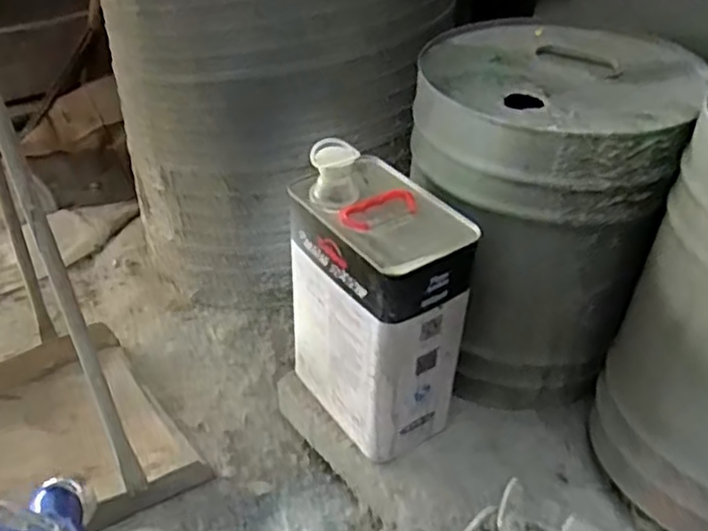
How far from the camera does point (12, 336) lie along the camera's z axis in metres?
0.989

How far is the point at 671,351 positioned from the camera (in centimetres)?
59.9

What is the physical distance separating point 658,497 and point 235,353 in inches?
19.96

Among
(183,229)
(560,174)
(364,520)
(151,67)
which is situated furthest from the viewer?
(183,229)

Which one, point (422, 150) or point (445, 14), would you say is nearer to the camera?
point (422, 150)

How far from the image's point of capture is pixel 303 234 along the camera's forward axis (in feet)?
2.165

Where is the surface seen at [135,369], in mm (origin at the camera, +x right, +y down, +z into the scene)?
(-296, 141, 916)

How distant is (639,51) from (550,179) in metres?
0.194

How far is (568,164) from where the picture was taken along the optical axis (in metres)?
0.590

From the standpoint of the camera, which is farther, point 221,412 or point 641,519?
point 221,412

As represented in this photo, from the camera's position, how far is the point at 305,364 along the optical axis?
0.786m

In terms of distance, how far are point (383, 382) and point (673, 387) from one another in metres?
0.236

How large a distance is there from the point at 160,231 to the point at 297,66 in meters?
0.326

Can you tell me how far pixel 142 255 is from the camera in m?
1.146

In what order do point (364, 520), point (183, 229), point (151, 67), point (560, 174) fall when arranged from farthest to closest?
point (183, 229), point (151, 67), point (364, 520), point (560, 174)

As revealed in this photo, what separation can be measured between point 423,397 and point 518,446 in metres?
0.127

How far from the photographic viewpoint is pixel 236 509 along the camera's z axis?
0.747m

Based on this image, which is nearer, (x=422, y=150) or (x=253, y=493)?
(x=422, y=150)

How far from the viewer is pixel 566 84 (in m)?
0.662

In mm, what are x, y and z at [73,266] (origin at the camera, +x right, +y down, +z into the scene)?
(-479, 3, 1144)

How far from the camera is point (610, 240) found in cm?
65.1

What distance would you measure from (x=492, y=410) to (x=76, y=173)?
101.3cm

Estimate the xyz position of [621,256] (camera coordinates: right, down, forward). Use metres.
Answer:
(0.239, -0.008, 0.666)
